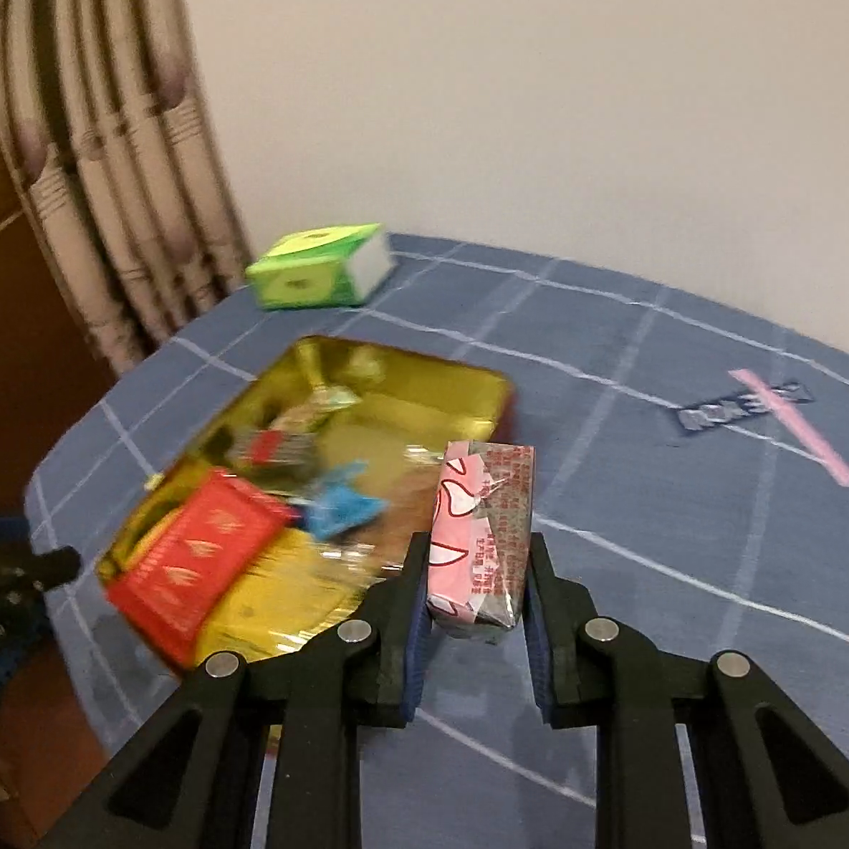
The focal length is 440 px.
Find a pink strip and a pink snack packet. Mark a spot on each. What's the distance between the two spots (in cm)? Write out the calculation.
Pink strip: pixel (787, 413), depth ≈ 28.0 cm
Pink snack packet: pixel (480, 523), depth ≈ 10.6 cm
Difference in the image plane ≈ 24.0 cm
Depth difference = 28.0 - 10.6 = 17.4 cm
Straight-line distance = √(difference in the image plane² + depth difference²) = √(24.0² + 17.4²) = 29.6 cm
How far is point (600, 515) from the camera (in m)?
0.243
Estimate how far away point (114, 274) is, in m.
0.614
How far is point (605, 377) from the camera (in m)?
0.323
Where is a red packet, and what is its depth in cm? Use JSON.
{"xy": [226, 523], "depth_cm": 20.4}
